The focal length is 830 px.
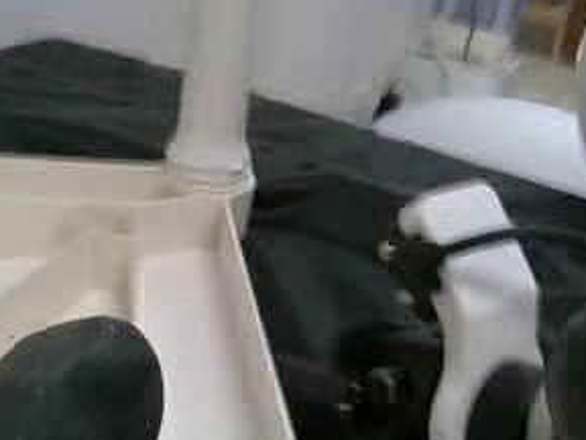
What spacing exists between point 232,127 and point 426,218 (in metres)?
0.17

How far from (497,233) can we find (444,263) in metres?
0.03

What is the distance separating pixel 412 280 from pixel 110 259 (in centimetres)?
15.3

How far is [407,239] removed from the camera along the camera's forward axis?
0.33 m

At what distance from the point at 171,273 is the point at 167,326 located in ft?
0.16

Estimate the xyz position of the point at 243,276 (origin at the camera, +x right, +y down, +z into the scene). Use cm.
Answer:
(-2.2, 2.6, 37.1)

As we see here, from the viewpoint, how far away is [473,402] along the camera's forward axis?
0.30 metres

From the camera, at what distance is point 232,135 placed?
0.46m

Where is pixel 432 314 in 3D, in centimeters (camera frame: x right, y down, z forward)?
(5.6, 3.8, 32.6)

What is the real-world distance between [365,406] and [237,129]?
193 millimetres

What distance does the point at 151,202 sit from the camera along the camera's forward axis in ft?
1.36

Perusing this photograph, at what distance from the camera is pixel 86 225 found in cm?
40.4

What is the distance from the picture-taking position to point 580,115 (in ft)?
2.14

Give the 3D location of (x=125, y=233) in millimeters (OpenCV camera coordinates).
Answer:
(-84, 7, 408)

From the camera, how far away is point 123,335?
3.69 inches

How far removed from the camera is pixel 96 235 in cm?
39.3

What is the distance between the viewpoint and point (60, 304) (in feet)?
1.19
